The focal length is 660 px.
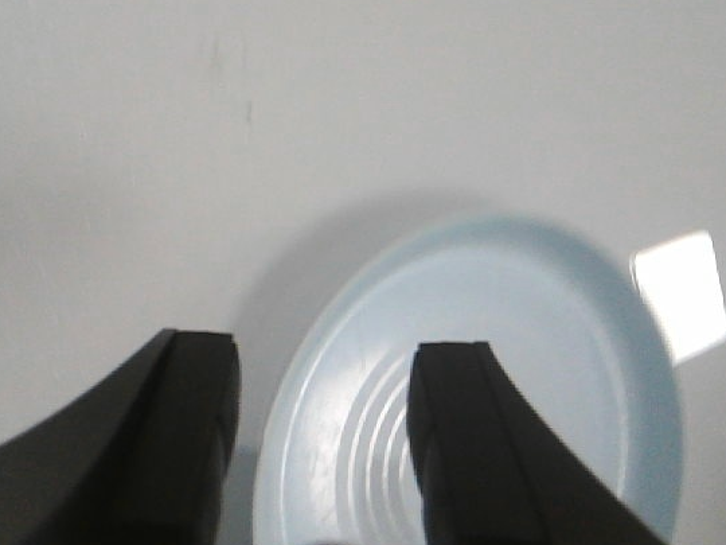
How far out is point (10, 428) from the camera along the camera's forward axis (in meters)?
0.210

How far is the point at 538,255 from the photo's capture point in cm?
28.4

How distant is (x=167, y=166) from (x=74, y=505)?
17.2 cm

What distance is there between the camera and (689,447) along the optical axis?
1.044 feet

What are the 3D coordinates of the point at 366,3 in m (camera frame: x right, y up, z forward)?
(0.001, 0.104, 0.250)

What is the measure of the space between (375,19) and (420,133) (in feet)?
0.156

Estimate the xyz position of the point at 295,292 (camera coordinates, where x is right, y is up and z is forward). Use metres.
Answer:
(-0.025, -0.007, 0.244)

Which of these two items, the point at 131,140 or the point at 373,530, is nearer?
the point at 131,140

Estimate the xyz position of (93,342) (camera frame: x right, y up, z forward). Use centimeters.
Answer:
(-8.9, -2.3, 21.8)

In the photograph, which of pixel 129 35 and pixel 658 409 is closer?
pixel 129 35

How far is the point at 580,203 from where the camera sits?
0.961 feet

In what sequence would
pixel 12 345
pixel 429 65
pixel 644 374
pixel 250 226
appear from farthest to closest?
pixel 644 374 → pixel 429 65 → pixel 250 226 → pixel 12 345

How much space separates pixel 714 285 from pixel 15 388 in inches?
11.88

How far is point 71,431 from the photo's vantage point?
0.081m

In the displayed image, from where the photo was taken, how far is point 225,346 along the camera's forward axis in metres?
0.110

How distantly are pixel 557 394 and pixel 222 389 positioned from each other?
219mm

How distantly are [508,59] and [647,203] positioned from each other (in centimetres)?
9.5

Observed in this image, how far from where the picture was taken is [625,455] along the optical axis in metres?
0.303

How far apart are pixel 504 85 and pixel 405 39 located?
0.160 feet

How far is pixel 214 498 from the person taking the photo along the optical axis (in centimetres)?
8.9

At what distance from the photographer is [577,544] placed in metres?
0.071

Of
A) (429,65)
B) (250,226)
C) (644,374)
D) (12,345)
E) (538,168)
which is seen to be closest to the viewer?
(12,345)

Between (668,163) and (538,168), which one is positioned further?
(668,163)
